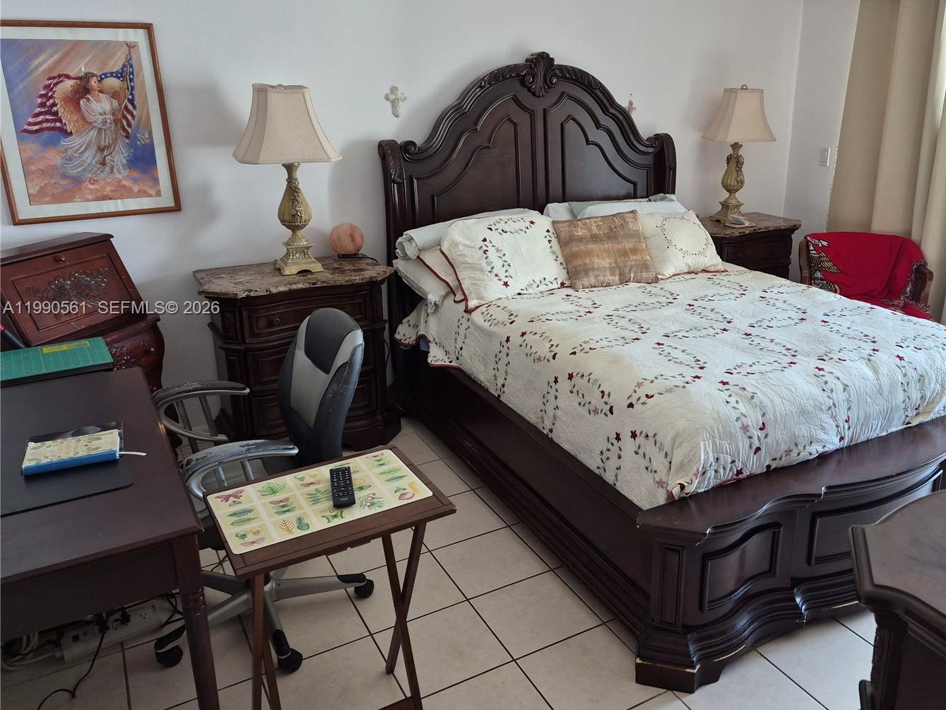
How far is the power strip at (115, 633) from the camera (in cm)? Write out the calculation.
Opposite edges: (59, 648), (171, 608)
True size ≈ 35.4 cm
Size in the image = √((171 − 59)² + (648 − 608)²) = 119 px
Focal length ≈ 750 px
Distance = focal length × true size / size in the image = 750 × 35.4 / 119 = 223.1 cm
